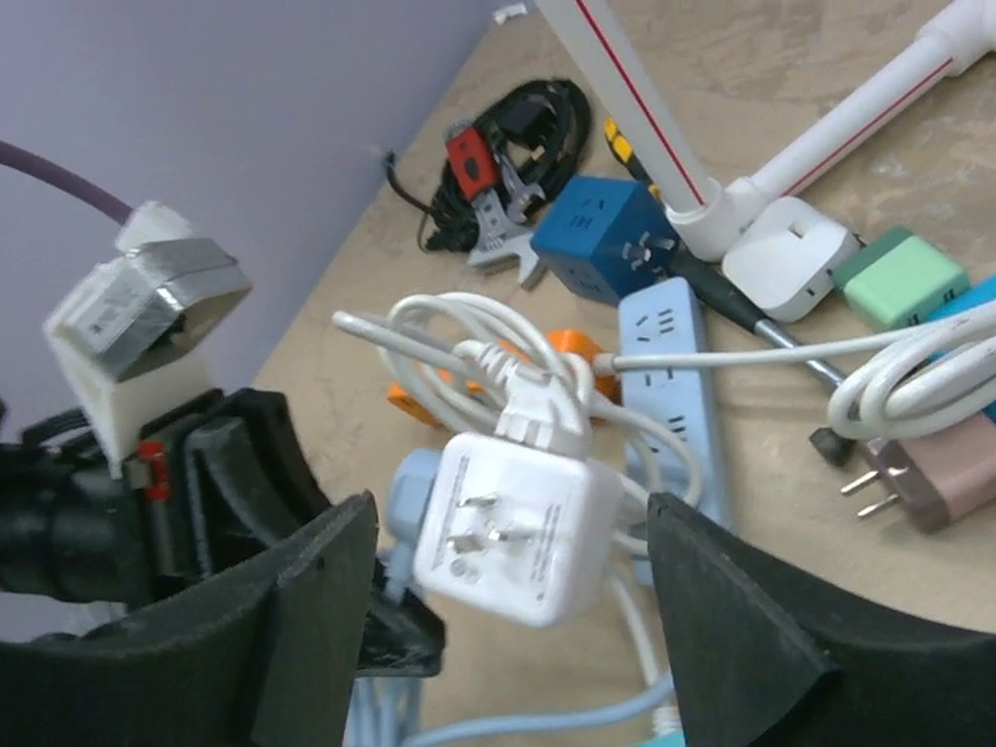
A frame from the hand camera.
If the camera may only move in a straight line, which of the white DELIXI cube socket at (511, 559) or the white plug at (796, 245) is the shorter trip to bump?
The white DELIXI cube socket
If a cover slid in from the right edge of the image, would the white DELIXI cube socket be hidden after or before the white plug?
After
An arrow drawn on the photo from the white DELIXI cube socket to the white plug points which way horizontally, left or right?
Right
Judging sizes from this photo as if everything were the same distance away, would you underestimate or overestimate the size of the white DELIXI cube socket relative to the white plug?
Overestimate
